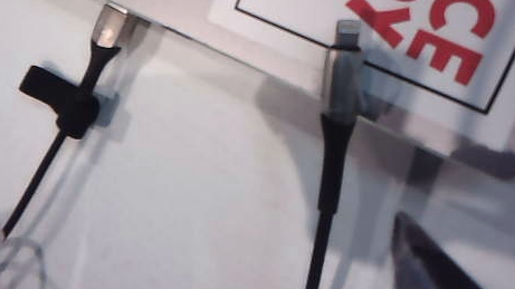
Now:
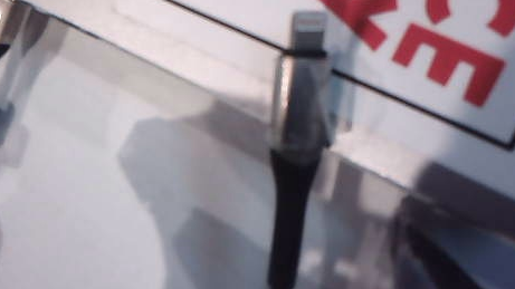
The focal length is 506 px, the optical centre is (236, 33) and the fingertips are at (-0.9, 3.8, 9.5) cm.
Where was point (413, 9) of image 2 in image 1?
[421, 20]
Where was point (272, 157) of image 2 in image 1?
[321, 120]
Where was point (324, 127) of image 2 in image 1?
[358, 99]
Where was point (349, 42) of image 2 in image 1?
[376, 42]
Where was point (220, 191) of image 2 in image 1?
[279, 157]
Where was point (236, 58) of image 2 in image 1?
[296, 54]
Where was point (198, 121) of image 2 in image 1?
[263, 104]
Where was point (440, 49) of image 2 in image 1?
[439, 47]
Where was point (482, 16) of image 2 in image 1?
[467, 24]
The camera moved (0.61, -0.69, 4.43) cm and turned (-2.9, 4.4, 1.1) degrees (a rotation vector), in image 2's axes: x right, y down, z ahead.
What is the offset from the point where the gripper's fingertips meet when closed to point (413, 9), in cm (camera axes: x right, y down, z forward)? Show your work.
Same point in image 1: (421, 20)
Lens distortion: small
Corrected for the turn = (421, 20) rotated by (2.9, -4.4, -1.1) degrees = (378, -8)
Disparity in x = 378 - 413 = -35 px
Pixels from centre = 378 - 236 = 142 px
Depth = (focal length * move right - pixels from centre * move ahead) / disparity = (506 * 0.61 - 142 * 4.43) / (-35) = (308.66 - 629.06) / (-35) = -320.4 / (-35) = 9.2 cm
Right of the camera = (x - centre x) * depth / focal length = (413 - 236) * 9.2 / 506 = 3.2 cm
Down from the camera = (y - centre y) * depth / focal length = (9 - 33) * 9.2 / 506 = -0.4 cm
Offset = (right, down, depth) - fingertips = (3.2, -0.4, 9.2) - (-0.9, 3.8, 9.5) = (4.1, -4.2, -0.3) cm
Between the fingers? no
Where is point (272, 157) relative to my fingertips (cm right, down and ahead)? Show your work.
Same point in image 1: (321, 120)
Lens distortion: small
Corrected for the turn = (321, 120) rotated by (2.9, -4.4, -1.1) degrees = (282, 92)
Disparity in y = 92 - 157 = -65 px
Pixels from centre = 92 - 33 = 59 px
Depth = (focal length * move down - pixels from centre * move ahead) / disparity = (506 * (-0.69) - 59 * 4.43) / (-65) = (-349.14 - 261.37) / (-65) = -610.51 / (-65) = 9.4 cm
Right of the camera = (x - centre x) * depth / focal length = (272 - 236) * 9.4 / 506 = 0.7 cm
Down from the camera = (y - centre y) * depth / focal length = (157 - 33) * 9.4 / 506 = 2.3 cm
Offset = (right, down, depth) - fingertips = (0.7, 2.3, 9.4) - (-0.9, 3.8, 9.5) = (1.6, -1.5, -0.1) cm
Between the fingers? maybe
